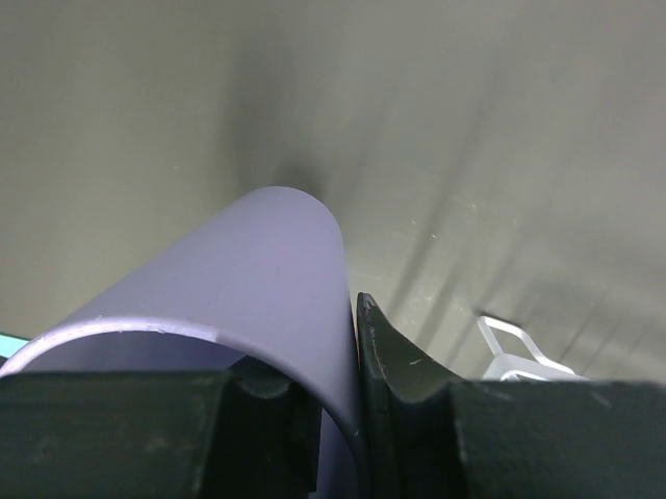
[request] I want to know how far the point at (366, 458) is from the camera. I need it in inches.
[reply] Approx. 3.3 inches
[request] Work out whether the point at (500, 361) or the point at (491, 286) is the more distant one.
[reply] The point at (491, 286)
[request] The point at (114, 41) nearer to the lens than the point at (26, 253)? (Y/N)
[reply] Y
[request] Which would the camera see as farther away: the point at (605, 50) or the point at (30, 166)?
[reply] The point at (30, 166)
